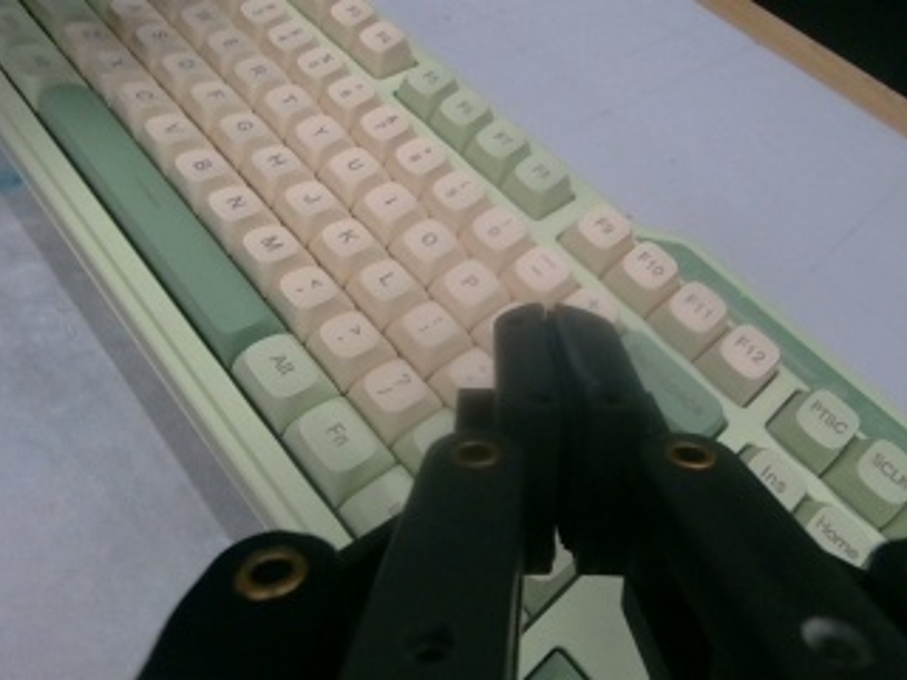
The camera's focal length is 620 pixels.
1. Could you figure out which of the green space bar and the keyboard is farther away?
The keyboard, I'd say.
2. What's the actual width across the green space bar?
I'd estimate 1.7 centimeters.
